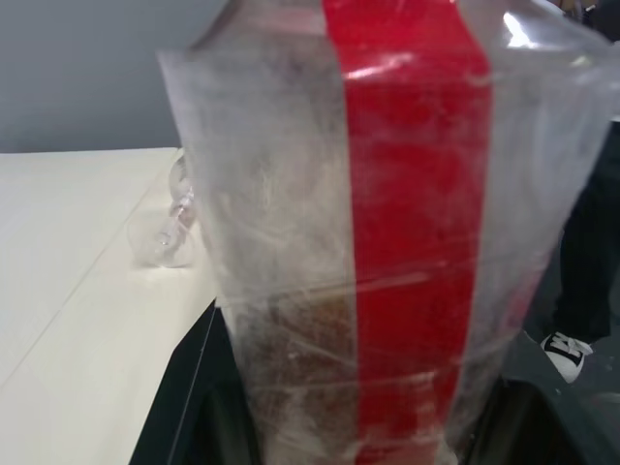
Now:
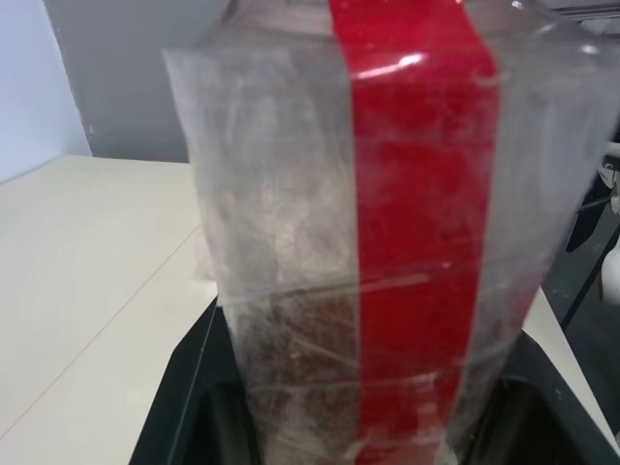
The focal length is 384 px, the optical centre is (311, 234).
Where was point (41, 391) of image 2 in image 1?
out of view
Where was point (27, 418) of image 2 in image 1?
out of view
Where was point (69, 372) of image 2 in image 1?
[8, 389]
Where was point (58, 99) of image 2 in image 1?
out of view
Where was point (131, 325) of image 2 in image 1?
[69, 330]
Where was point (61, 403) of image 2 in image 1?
[5, 421]
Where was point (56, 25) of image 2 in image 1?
out of view
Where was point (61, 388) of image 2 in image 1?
[2, 407]
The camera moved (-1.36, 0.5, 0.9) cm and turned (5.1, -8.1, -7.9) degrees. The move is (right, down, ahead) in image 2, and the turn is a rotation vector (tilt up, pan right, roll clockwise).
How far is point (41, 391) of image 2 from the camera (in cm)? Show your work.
Same point in image 1: out of view, so can't triangulate
Depth by eye ≈ 27.9 cm
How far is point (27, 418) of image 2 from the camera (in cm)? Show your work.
Same point in image 1: out of view, so can't triangulate
Depth by eye ≈ 26.1 cm
